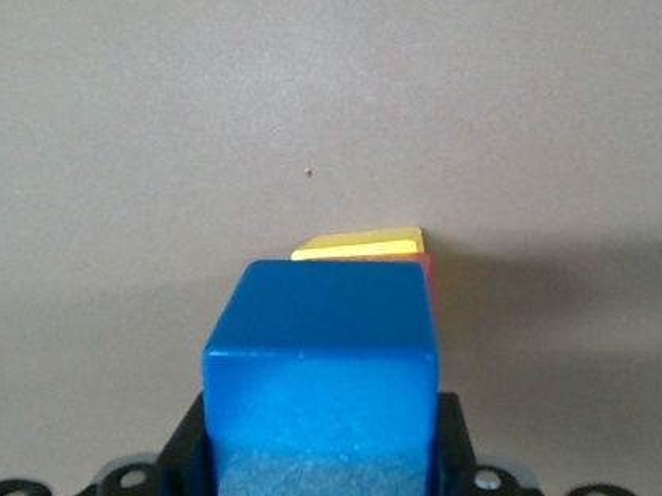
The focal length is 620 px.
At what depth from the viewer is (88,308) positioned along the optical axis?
1.032 feet

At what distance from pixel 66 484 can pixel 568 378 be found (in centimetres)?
25.5

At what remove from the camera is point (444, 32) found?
0.864 feet

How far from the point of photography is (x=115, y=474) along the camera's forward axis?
0.123m

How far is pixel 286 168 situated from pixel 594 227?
14.1cm

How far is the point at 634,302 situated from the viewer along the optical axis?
0.266 metres

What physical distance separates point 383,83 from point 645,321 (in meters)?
0.157

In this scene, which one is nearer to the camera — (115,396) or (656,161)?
(656,161)

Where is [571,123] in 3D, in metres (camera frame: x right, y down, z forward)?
(0.105, -0.054, 0.259)

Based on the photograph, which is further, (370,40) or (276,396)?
(370,40)

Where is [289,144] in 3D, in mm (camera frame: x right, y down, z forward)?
(-19, -48, 284)

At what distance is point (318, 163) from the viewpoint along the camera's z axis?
0.927 feet

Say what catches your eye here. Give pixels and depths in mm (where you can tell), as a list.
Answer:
- blue cube [321,418]: 134 mm
- red cube [428,284]
- yellow cube [361,244]: 262 mm

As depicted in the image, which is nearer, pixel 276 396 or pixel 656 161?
pixel 276 396

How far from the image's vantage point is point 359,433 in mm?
134

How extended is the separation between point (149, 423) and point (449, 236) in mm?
174

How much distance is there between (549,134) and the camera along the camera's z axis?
0.859 feet

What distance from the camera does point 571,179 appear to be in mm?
263
